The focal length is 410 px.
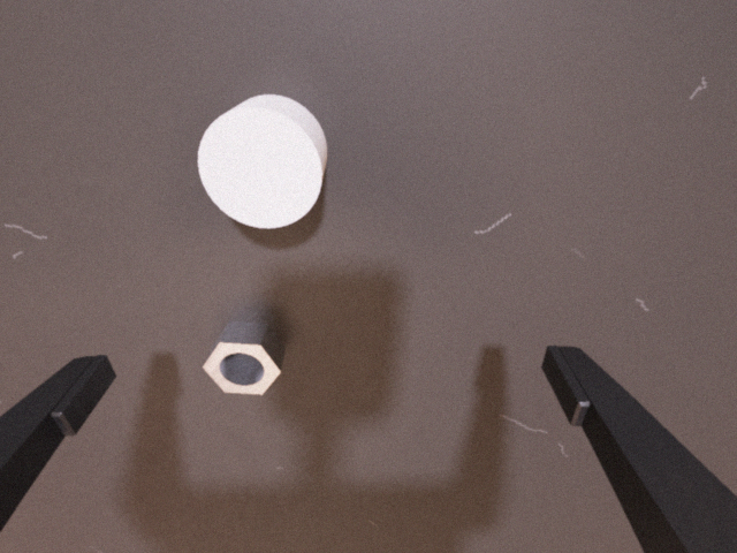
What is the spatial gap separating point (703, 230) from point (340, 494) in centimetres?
15.6

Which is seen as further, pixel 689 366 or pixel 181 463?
pixel 181 463

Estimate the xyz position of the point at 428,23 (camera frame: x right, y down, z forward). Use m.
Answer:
(0.012, -0.052, 0.085)

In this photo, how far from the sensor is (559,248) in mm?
112

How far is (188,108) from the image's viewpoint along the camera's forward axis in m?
0.092

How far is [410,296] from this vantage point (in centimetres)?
11.9

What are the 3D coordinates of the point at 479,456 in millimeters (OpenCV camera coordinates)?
(43, 69, 158)

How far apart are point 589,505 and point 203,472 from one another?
0.530 ft

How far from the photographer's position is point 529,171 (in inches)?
3.97

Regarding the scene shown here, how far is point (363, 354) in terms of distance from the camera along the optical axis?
13.0cm

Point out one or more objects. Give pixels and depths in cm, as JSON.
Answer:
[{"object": "cap", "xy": [264, 161], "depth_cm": 8.1}, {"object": "nut", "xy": [238, 369], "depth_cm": 12.7}]

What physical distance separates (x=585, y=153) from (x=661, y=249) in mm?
39

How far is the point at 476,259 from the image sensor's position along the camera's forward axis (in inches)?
4.47

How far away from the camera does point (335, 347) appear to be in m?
0.129

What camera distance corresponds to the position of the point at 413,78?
90mm

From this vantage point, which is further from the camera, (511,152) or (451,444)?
(451,444)

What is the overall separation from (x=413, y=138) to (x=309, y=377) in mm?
82
